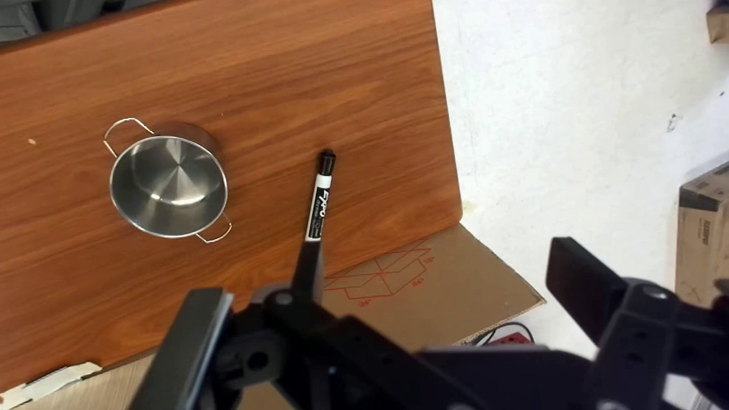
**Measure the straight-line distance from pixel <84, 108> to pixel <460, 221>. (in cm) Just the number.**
43.7

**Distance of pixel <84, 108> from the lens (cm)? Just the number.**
37.9

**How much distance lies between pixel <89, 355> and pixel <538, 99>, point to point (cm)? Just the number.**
82.4

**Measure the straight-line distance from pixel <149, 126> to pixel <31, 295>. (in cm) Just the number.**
22.5

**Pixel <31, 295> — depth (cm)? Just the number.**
43.8

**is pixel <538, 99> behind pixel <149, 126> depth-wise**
Yep.

